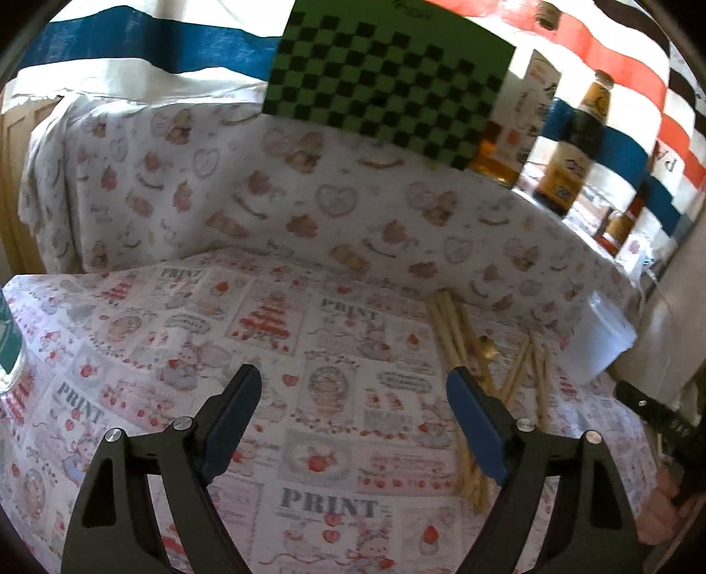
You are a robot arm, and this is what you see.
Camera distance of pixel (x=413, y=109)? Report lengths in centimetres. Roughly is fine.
Pixel (x=413, y=109) has a depth from the camera of 17 centimetres.
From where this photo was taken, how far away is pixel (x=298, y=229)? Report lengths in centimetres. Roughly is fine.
The camera is separated from pixel (x=298, y=229) by 25 centimetres.
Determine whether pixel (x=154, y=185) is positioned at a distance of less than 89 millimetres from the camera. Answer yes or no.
No
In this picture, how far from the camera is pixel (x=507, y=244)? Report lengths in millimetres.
From the viewpoint of this photo, pixel (x=507, y=244) is 262 millimetres away.
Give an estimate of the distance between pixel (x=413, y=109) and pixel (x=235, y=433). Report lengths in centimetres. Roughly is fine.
Measured point to point, pixel (x=413, y=109) and pixel (x=235, y=433) are 22 centimetres apart.
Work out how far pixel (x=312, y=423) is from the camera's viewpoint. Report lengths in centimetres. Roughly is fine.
The range from the camera to pixel (x=312, y=423) is 15 centimetres.
